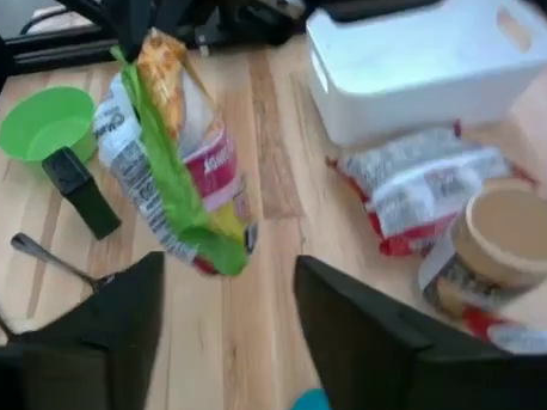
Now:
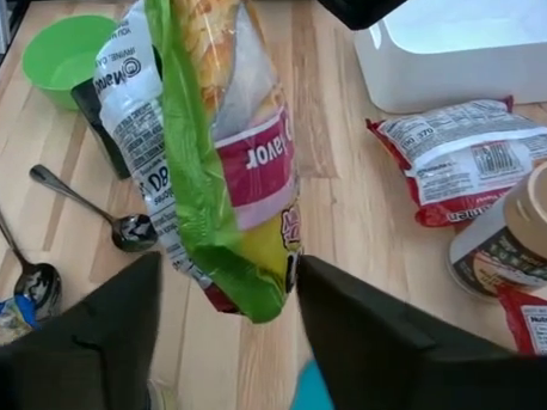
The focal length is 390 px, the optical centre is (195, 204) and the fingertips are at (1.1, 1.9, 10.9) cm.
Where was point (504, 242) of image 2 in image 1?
[458, 266]
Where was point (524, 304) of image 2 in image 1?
[489, 325]
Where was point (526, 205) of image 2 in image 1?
[466, 230]
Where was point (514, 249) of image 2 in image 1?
[467, 273]
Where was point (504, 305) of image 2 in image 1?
[471, 329]
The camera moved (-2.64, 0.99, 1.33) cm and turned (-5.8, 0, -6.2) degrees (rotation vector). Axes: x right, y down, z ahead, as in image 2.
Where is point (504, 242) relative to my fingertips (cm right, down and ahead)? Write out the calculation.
Match in image 1: (458, 266)
Lens distortion: small
Without the rotation = (458, 266) rotated by (5.8, 0, 6.2) degrees = (448, 254)
Shift in x = 448 − 504 = -56 px
Pixels from centre = 448 − 195 = 253 px
Depth = (focal length × move right − pixels from centre × move ahead) ÷ shift = (390 × (-2.64) − 253 × 1.33) ÷ (-56) = (-1029.6 − 336.49) ÷ (-56) = -1366.09 ÷ (-56) = 24.4 cm
Right of the camera ≈ 19.6 cm
Down from the camera ≈ 2.4 cm
From the fingertips = (right, down, depth) − fingertips = (19.6, 2.4, 24.4) − (1.1, 1.9, 10.9) = (18.5, 0.5, 13.5) cm
Is that point where the fingertips would close? no
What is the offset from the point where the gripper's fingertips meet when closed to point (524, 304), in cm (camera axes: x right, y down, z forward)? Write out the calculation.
Match in image 1: (489, 325)
Lens distortion: small
Without the rotation = (489, 325) rotated by (5.8, 0, 6.2) degrees = (468, 313)
Shift in x = 468 − 524 = -56 px
Pixels from centre = 468 − 195 = 273 px
Depth = (focal length × move right − pixels from centre × move ahead) ÷ shift = (390 × (-2.64) − 273 × 1.33) ÷ (-56) = (-1029.6 − 363.09) ÷ (-56) = -1392.69 ÷ (-56) = 24.9 cm
Right of the camera ≈ 21.3 cm
Down from the camera ≈ 6.4 cm
From the fingertips = (right, down, depth) − fingertips = (21.3, 6.4, 24.9) − (1.1, 1.9, 10.9) = (20.2, 4.5, 14.0) cm
Is that point where the fingertips would close? no
